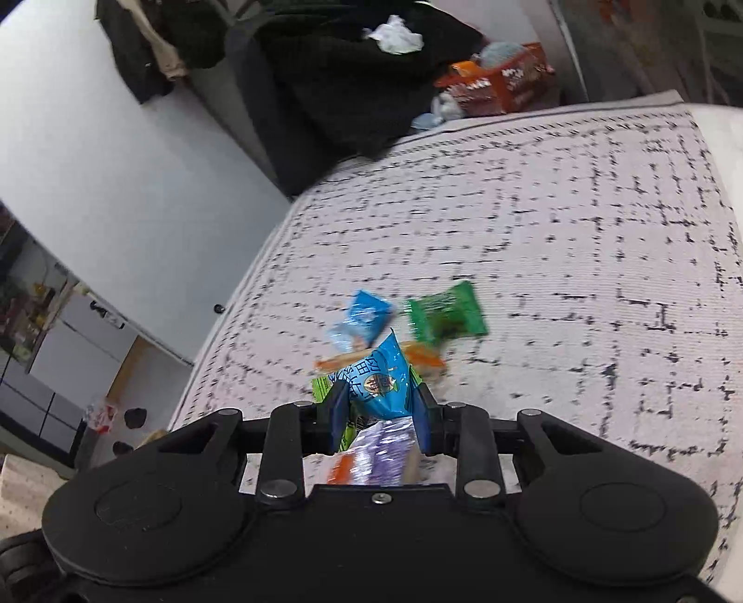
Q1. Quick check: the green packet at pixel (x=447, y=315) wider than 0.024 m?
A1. yes

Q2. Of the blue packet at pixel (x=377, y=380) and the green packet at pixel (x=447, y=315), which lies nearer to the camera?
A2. the blue packet

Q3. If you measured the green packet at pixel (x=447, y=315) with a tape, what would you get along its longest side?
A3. around 5.7 cm

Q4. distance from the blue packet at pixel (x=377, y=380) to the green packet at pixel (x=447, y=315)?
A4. around 13.3 cm

